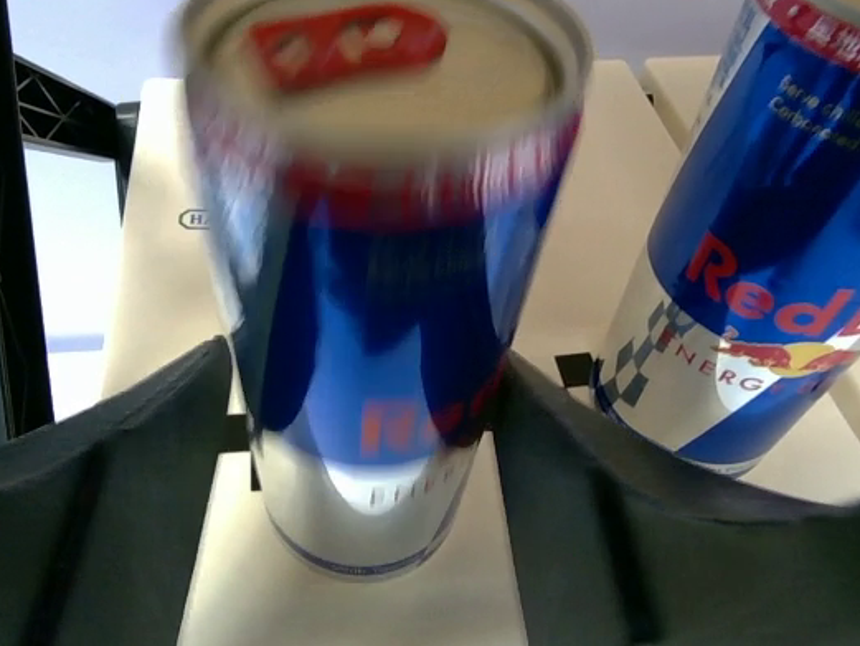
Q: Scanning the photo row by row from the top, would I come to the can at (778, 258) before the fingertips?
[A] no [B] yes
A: B
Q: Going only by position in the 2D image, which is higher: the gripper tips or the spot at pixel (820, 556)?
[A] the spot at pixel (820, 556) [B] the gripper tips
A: B
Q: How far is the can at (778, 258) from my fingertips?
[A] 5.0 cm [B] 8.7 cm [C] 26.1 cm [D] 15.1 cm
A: B
